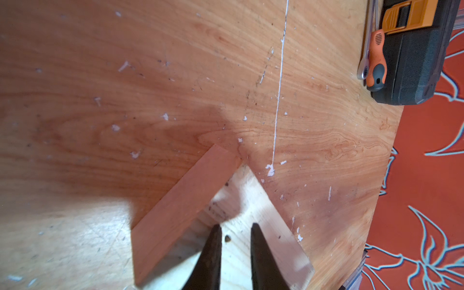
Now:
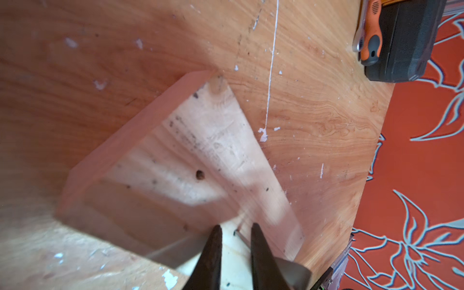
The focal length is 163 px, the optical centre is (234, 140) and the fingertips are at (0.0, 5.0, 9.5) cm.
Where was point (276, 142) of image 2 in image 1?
[283, 174]
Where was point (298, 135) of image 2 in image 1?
[305, 165]
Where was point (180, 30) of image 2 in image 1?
[197, 98]
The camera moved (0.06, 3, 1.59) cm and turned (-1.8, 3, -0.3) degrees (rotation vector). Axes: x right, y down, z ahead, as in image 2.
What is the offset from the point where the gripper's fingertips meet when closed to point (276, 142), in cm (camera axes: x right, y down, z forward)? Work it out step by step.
Match in image 1: (283, 174)
Lens distortion: small
Without the rotation = (283, 174) rotated by (1.8, -3, 0.3) degrees = (273, 168)
Shift in y = 168 − 142 = 26 px
Pixels from centre = 168 − 140 = 28 px
Depth = (focal length × move down − pixels from centre × move ahead) / shift = (163 × 3 − 28 × 1.59) / 26 = (489 − 44.52) / 26 = 444.48 / 26 = 17.1 cm
Right of the camera = (x − centre x) × depth / focal length = (276 − 234) × 17.1 / 163 = 4.4 cm
Down from the camera = (y − centre y) × depth / focal length = (142 − 140) × 17.1 / 163 = 0.2 cm
Offset = (right, down, depth) − fingertips = (4.4, 0.2, 17.1) − (0.0, 5.0, 9.5) = (4.4, -4.8, 7.6) cm
Is that point where the fingertips would close? no
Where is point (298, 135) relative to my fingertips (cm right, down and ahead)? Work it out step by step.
Match in image 1: (305, 165)
Lens distortion: small, but non-square pixels can throw off triangulation
Depth ≈ 20.7 cm
Right of the camera = (x − centre x) × depth / focal length = (298 − 234) × 20.7 / 163 = 8.1 cm
Down from the camera = (y − centre y) × depth / focal length = (135 − 140) × 20.7 / 163 = -0.6 cm
Offset = (right, down, depth) − fingertips = (8.1, -0.6, 20.7) − (0.0, 5.0, 9.5) = (8.1, -5.6, 11.2) cm
Is that point where the fingertips would close? no
